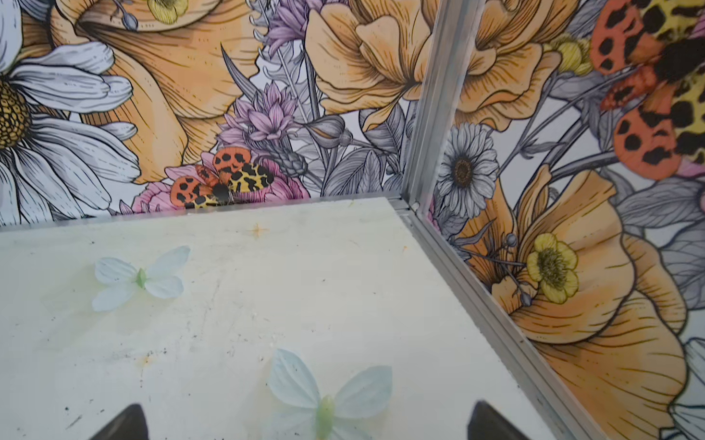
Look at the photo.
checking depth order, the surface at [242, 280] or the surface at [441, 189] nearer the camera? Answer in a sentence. The surface at [242, 280] is the nearer one.
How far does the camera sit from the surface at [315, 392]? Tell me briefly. Close to 25.4 centimetres.
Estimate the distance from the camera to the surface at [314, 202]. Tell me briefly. 47.9 centimetres from the camera.
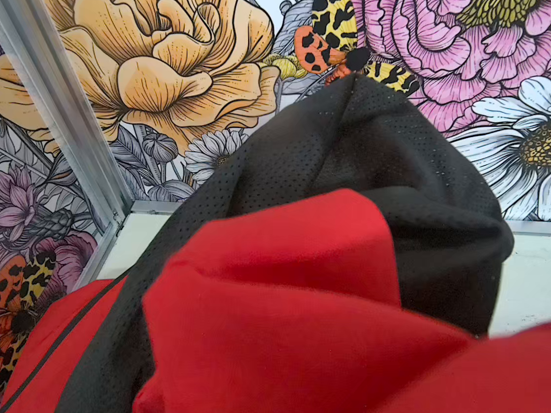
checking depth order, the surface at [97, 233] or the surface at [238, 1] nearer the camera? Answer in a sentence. The surface at [238, 1] is the nearer one.
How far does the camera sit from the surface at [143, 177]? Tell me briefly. Close to 54.0 centimetres.
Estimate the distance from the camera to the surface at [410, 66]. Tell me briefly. 37.1 centimetres from the camera.
